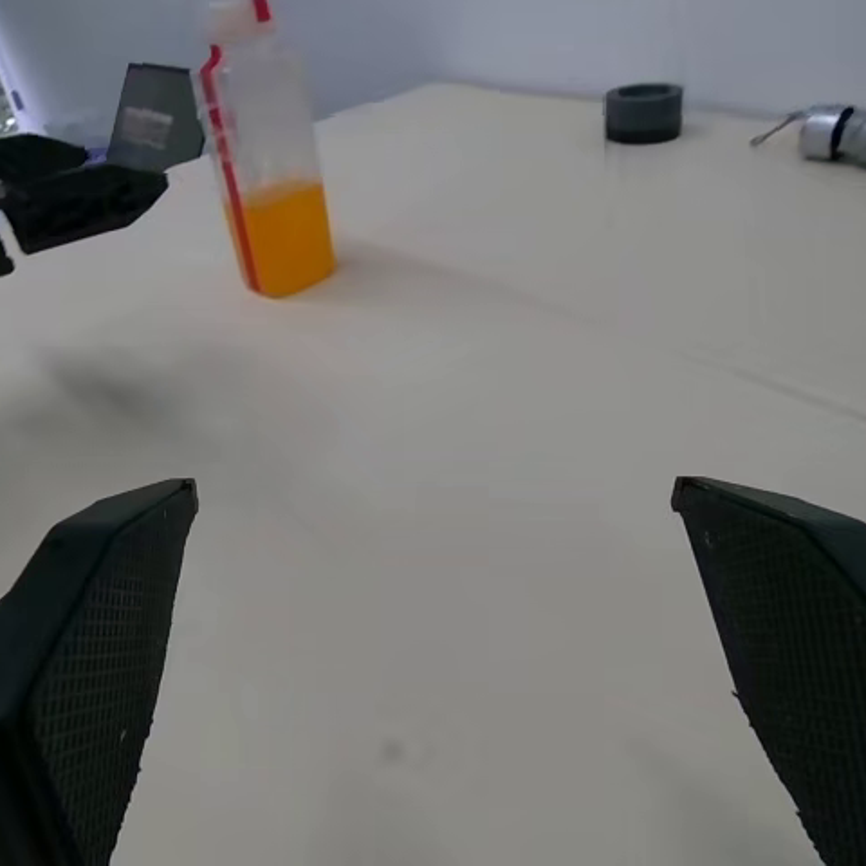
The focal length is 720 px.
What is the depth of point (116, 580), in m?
0.073
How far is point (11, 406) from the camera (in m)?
0.380
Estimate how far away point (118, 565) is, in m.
0.074
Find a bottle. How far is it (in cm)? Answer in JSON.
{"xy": [251, 89], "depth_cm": 37.2}
